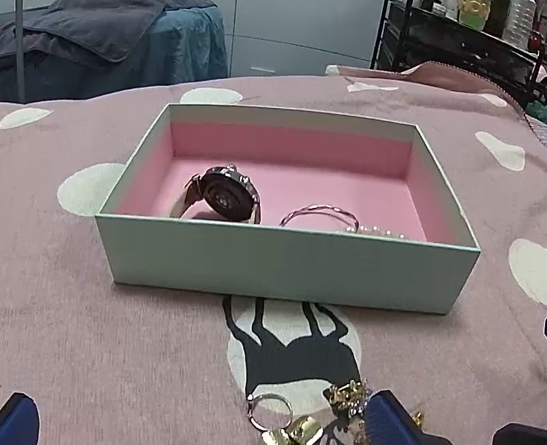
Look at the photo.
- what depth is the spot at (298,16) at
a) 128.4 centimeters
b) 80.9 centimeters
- a) 128.4 centimeters
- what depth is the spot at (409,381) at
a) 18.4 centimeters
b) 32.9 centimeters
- a) 18.4 centimeters
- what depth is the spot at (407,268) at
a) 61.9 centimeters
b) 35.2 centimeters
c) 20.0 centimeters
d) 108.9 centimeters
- c) 20.0 centimeters
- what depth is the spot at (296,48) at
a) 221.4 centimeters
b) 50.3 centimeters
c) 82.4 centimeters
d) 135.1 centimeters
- d) 135.1 centimeters
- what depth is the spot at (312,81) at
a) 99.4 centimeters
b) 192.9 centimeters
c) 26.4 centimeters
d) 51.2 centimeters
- d) 51.2 centimeters
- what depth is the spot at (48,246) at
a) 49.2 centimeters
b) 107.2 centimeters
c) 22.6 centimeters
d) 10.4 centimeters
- c) 22.6 centimeters
